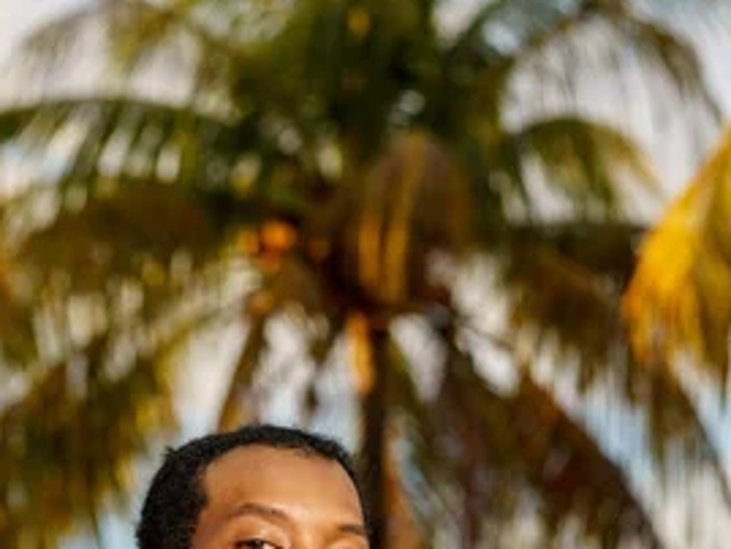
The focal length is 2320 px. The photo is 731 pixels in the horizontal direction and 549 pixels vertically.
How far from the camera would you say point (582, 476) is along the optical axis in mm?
12948

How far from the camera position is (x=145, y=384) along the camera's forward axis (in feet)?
42.8

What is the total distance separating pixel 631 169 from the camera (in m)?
13.8

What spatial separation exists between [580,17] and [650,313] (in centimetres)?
285

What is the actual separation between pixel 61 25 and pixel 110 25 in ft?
0.93

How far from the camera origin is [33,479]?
12.8 metres

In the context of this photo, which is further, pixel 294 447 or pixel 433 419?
pixel 433 419

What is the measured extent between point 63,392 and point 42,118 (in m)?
1.57

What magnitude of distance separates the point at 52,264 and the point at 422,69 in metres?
2.68

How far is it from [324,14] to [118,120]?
4.33ft

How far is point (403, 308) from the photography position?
41.2ft

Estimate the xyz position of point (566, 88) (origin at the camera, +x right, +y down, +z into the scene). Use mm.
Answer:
(1100, -1020, 12846)

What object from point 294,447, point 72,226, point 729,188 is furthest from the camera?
point 72,226

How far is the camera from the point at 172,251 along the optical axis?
12.6 metres

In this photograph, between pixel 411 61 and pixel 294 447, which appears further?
pixel 411 61

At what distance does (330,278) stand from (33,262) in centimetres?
166

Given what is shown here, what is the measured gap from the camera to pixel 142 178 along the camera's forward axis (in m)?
12.9

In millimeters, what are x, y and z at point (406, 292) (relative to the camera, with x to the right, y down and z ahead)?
(218, 95, 12484)

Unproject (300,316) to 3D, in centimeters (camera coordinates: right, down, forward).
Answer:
(-35, 22, 1239)

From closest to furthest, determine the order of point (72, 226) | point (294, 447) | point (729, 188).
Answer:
point (294, 447) < point (729, 188) < point (72, 226)

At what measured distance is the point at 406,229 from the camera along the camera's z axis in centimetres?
1145

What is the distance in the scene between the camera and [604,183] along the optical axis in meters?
13.8

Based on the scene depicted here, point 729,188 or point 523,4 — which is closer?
point 729,188
